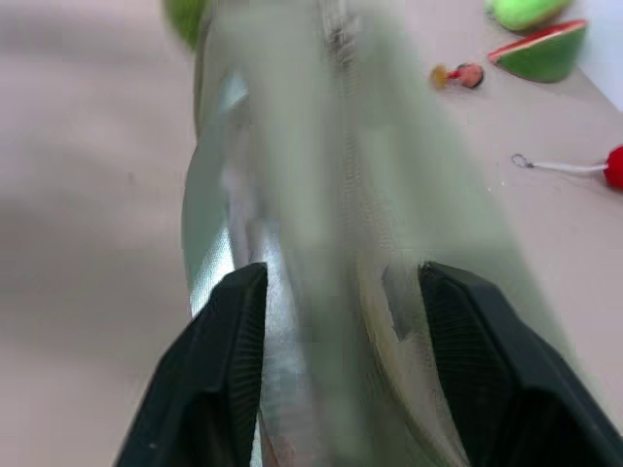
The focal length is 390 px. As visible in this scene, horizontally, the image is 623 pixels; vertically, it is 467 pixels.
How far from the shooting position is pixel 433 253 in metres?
0.11

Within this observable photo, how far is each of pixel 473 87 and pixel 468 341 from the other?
1.394 feet

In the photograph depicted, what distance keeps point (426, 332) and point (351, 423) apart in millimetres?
29

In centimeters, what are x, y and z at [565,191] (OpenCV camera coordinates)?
(24.1, -4.1, 35.9)

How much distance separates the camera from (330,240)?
0.329 feet

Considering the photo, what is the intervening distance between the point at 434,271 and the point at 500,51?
0.50 metres

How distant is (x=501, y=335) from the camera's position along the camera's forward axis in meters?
0.07

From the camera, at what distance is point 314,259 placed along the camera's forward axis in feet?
0.33

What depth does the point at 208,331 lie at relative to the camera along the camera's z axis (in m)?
0.07

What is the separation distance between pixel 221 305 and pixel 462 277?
0.05 metres

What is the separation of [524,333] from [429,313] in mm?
23

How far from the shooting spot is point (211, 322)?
0.07 metres

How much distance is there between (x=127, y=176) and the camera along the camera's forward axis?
261 mm

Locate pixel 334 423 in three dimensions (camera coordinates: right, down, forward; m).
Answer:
(0.006, 0.042, 0.086)

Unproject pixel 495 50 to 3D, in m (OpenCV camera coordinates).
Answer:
(0.243, -0.239, 0.496)

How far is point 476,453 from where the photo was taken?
69mm

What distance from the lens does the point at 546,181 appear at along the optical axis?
1.180 ft

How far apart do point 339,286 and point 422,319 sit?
0.072ft
